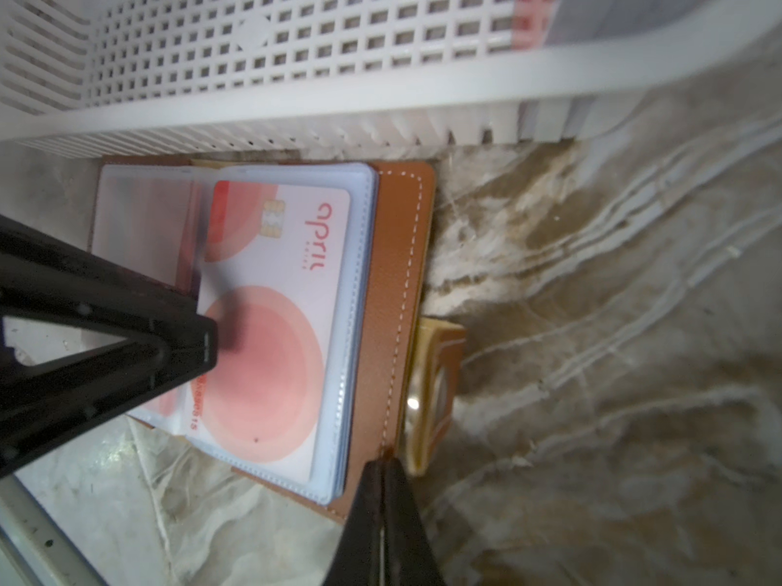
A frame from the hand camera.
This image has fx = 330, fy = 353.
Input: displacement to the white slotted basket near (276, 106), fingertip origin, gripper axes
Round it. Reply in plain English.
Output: Along the gripper's own axes, the white slotted basket near (276, 106) is offset from the fingertips by 2 cm left, 9 cm up and 2 cm forward.
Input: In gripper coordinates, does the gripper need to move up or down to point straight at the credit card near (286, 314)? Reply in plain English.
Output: To aim directly at the credit card near (286, 314), the end effector must shift, in its own frame, up.
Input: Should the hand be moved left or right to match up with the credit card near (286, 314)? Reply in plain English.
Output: With the gripper as reference, the credit card near (286, 314) sits to the left.
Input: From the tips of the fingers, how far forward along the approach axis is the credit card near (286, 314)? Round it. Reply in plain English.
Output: The along-axis distance from the fingertips to the credit card near (286, 314) works out to 3 cm.
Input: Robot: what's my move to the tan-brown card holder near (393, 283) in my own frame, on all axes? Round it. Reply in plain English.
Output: Reaching the tan-brown card holder near (393, 283) means the fingers travel 0 cm right, 5 cm up and 2 cm forward.
